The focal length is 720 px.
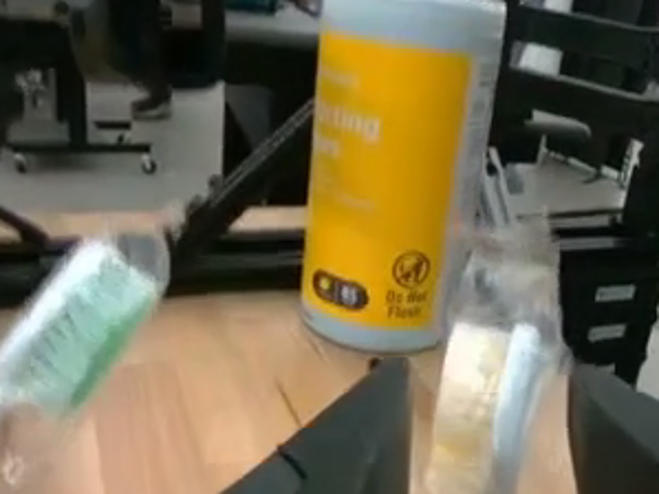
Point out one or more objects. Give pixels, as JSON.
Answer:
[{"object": "wrapped toothbrush", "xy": [490, 415]}]

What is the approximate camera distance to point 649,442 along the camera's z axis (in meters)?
0.073

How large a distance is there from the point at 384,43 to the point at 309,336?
18.4 centimetres

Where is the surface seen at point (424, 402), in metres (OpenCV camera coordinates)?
(0.053, 0.086, 0.390)

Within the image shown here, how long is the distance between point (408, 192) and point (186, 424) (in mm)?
172

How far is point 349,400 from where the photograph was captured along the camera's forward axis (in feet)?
0.301

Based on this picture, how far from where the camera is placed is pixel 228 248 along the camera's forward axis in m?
0.542

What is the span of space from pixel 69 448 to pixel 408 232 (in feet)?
0.677

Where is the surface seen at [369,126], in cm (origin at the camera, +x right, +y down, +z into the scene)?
(2.3, -6.7, 40.2)

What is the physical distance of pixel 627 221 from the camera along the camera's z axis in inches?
26.54

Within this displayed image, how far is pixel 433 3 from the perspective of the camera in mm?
377

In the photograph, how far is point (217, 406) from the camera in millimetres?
374

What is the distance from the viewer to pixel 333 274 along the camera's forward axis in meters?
0.435

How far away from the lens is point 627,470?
0.253 feet

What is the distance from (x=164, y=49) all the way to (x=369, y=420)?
0.259 meters
